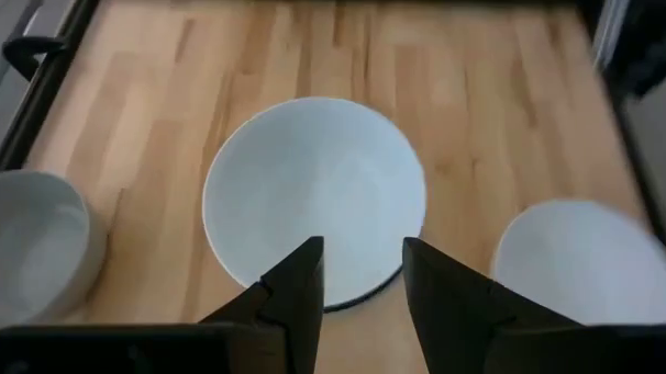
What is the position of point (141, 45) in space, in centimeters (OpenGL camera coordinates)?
(-27.2, 20.1, -50.2)

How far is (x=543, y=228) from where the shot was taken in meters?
0.362

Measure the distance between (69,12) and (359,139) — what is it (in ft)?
1.660

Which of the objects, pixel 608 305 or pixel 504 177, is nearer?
pixel 608 305

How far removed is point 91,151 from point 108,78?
115 millimetres

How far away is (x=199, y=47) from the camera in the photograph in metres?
0.500

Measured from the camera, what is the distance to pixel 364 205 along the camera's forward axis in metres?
0.305

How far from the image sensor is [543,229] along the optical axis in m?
0.364

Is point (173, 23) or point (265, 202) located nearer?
point (265, 202)

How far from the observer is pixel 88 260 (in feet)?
1.077

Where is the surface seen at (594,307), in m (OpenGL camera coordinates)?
(0.258, -0.120, -0.348)

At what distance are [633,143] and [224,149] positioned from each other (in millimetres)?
480

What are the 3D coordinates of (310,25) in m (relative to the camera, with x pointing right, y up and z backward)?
(-0.033, 0.235, -0.517)

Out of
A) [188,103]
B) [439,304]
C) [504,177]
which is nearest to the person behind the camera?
[439,304]

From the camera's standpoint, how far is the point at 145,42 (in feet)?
1.655

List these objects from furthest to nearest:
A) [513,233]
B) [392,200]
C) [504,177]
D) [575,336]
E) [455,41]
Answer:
[455,41] > [504,177] > [513,233] > [392,200] > [575,336]

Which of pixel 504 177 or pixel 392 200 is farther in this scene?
pixel 504 177

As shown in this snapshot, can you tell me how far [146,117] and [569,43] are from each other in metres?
0.587

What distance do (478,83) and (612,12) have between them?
197 millimetres

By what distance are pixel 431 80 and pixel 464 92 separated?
4.6 centimetres

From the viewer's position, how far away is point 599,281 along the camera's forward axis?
354 mm

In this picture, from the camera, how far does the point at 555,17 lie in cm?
52.3

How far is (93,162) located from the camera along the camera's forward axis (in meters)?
0.422
